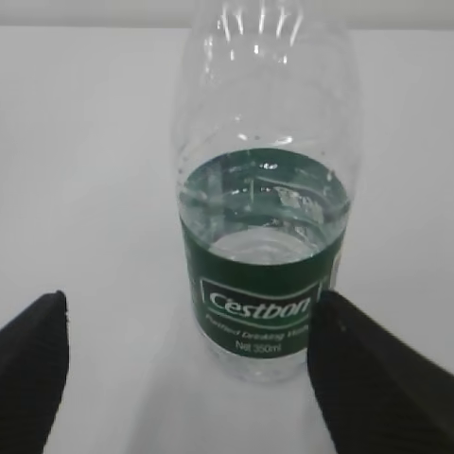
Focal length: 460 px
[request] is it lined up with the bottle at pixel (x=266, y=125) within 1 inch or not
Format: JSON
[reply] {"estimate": false}
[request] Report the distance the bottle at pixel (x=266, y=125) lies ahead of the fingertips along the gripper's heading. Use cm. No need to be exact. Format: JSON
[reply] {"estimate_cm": 21}
